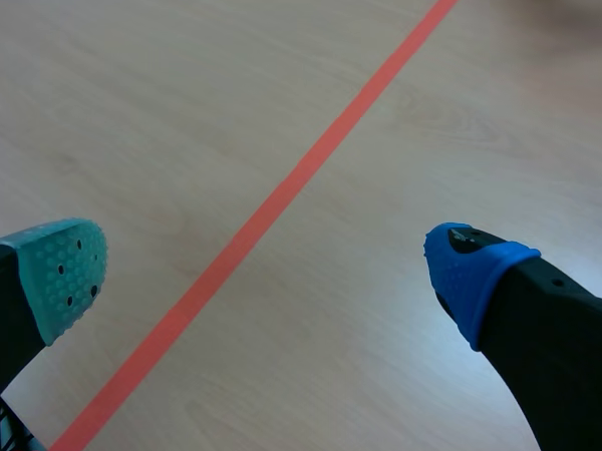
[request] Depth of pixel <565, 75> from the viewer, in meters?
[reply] 0.394
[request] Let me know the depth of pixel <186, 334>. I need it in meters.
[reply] 0.300
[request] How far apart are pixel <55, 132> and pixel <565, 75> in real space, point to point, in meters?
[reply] 0.539
